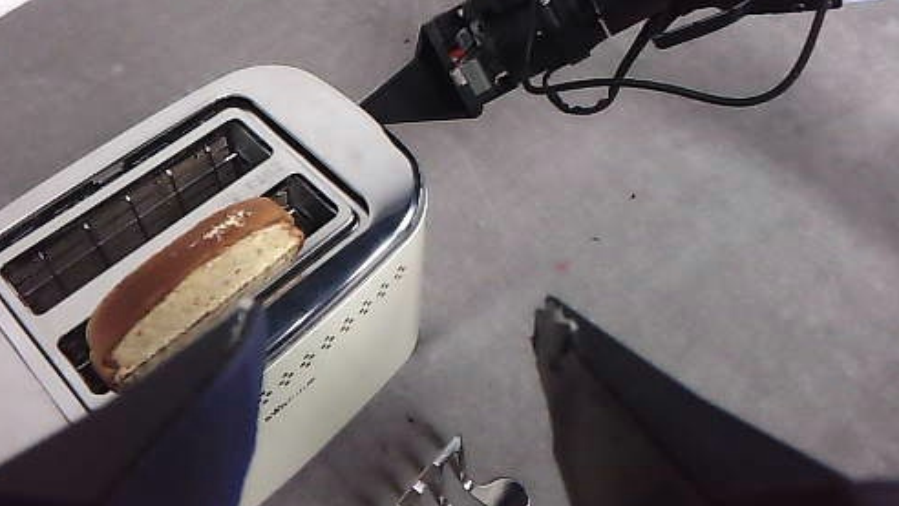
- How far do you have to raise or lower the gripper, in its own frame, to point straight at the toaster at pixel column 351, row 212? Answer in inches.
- It's 4.0 inches down.
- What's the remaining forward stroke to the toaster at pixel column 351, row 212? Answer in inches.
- Around 10.6 inches forward.
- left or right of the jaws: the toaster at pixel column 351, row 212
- From what I can see, left.
